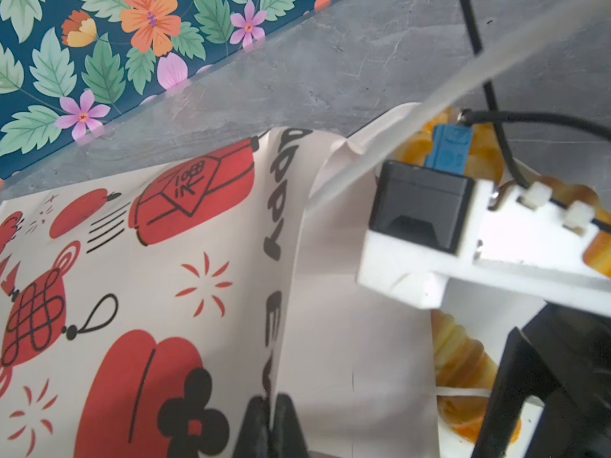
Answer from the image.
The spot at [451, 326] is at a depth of 10.7 inches.
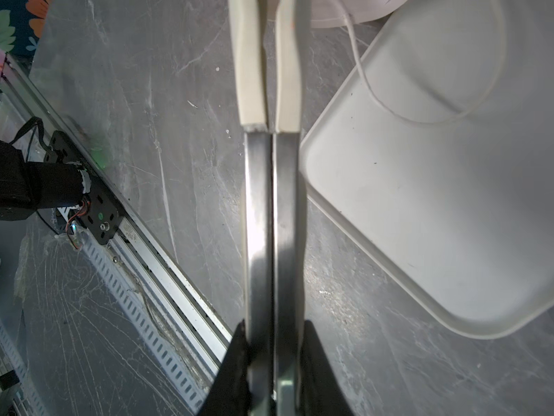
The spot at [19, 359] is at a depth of 19.4 inches.
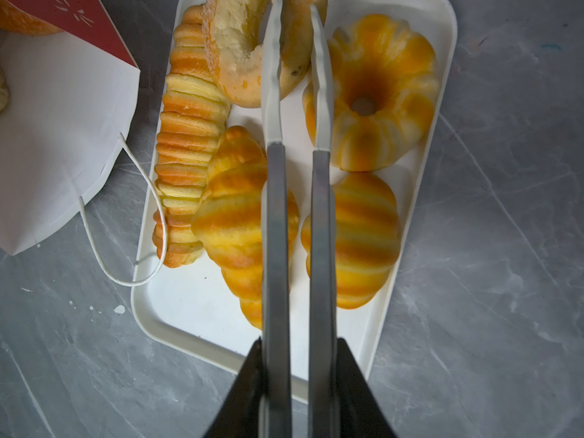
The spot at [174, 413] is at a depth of 9.9 inches.
